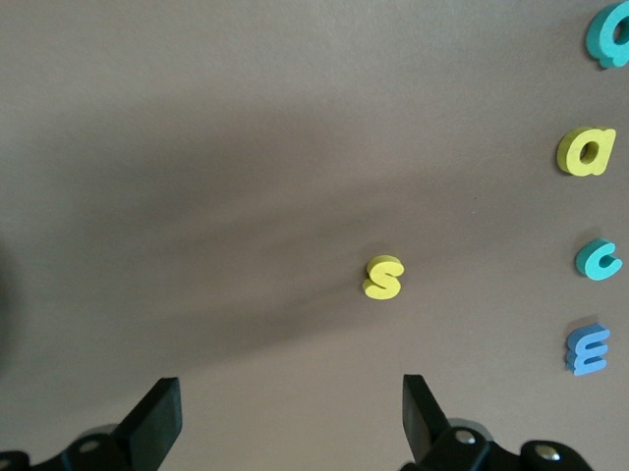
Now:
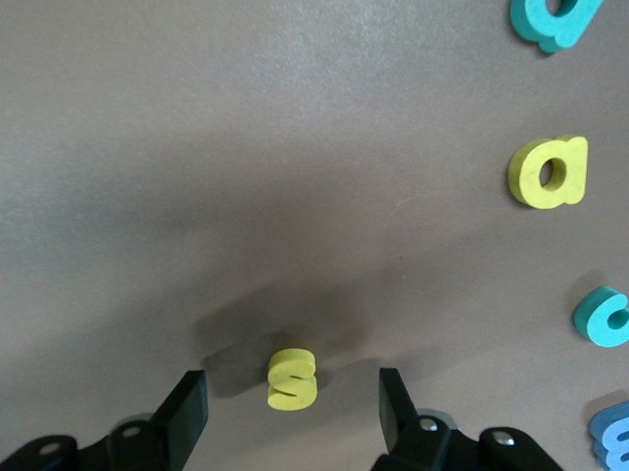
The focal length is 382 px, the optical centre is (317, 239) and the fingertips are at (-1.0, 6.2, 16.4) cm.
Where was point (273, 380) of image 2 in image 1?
[373, 275]
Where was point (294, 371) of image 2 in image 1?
[389, 270]
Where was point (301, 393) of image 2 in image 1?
[389, 287]
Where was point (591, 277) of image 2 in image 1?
[595, 230]
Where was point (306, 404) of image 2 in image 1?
[391, 296]
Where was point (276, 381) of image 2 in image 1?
[375, 276]
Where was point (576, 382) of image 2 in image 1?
[566, 305]
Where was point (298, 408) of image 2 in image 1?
[385, 298]
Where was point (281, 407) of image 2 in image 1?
[374, 296]
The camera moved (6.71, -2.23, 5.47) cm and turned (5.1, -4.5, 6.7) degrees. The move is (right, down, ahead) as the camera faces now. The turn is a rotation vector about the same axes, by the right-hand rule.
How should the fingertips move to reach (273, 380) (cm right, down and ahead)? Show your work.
Same point in image 1: (373, 275)
Lens distortion: small
With the camera's turn undone = (373, 275) rotated by (-5.1, 4.5, -6.7) degrees = (411, 302)
Parallax in x = 411 - 273 = 138 px
Pixels from centre = 411 - 317 = 94 px
Depth = (focal length * move right - pixels from centre * move ahead) / parallax = (382 * 6.71 - 94 * 5.47) / 138 = (2563.22 - 514.18) / 138 = 2049.04 / 138 = 14.8 cm
Right of the camera = (x - centre x) * depth / focal length = (273 - 317) * 14.8 / 382 = -1.7 cm
Down from the camera = (y - centre y) * depth / focal length = (380 - 239) * 14.8 / 382 = 5.5 cm
Offset = (right, down, depth) - fingertips = (-1.7, 5.5, 14.8) - (-1.0, 6.2, 16.4) = (-0.7, -0.7, -1.6) cm
Between the fingers? yes
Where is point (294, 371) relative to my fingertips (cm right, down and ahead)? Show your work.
Same point in image 1: (389, 270)
Lens distortion: small
With the camera's turn undone = (389, 270) rotated by (-5.1, 4.5, -6.7) degrees = (427, 295)
Parallax in x = 427 - 294 = 133 px
Pixels from centre = 427 - 317 = 110 px
Depth = (focal length * move right - pixels from centre * move ahead) / parallax = (382 * 6.71 - 110 * 5.47) / 133 = (2563.22 - 601.7) / 133 = 1961.52 / 133 = 14.7 cm
Right of the camera = (x - centre x) * depth / focal length = (294 - 317) * 14.7 / 382 = -0.9 cm
Down from the camera = (y - centre y) * depth / focal length = (371 - 239) * 14.7 / 382 = 5.1 cm
Offset = (right, down, depth) - fingertips = (-0.9, 5.1, 14.7) - (-1.0, 6.2, 16.4) = (0.1, -1.1, -1.7) cm
Between the fingers? maybe
